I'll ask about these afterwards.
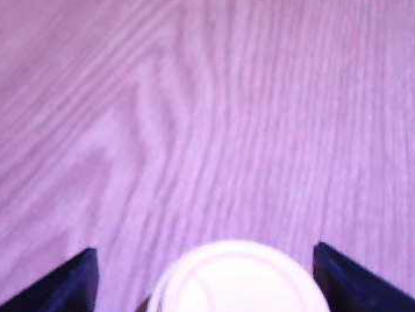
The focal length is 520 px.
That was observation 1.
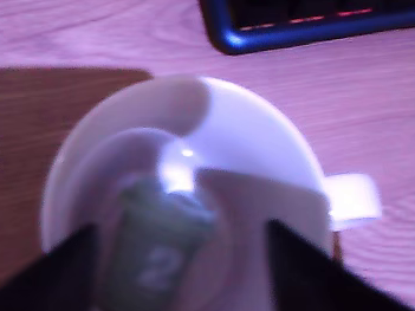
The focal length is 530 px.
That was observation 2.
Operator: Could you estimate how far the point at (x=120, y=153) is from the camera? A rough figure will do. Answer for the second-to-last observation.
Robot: 0.18 m.
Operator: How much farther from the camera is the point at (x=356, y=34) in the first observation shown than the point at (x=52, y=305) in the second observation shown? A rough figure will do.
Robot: 0.13 m.
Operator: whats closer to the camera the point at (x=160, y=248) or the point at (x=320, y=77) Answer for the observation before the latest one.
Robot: The point at (x=160, y=248).
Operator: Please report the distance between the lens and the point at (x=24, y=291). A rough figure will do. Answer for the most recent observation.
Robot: 0.09 m.
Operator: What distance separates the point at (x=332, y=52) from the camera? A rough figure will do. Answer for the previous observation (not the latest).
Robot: 0.22 m.
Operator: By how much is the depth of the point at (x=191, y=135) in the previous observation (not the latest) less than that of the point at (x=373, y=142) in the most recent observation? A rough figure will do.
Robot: 0.07 m.
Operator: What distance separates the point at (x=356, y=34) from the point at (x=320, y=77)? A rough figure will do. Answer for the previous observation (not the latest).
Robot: 0.03 m.
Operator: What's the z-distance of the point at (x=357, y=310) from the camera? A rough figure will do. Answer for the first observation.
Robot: 0.10 m.
